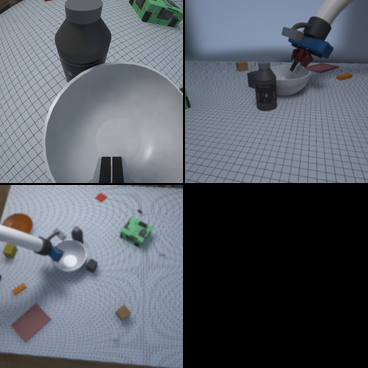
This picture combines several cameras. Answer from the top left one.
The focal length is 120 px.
For the fingertips, which is closer: the box located at (155, 7) or the bottle?
bottle

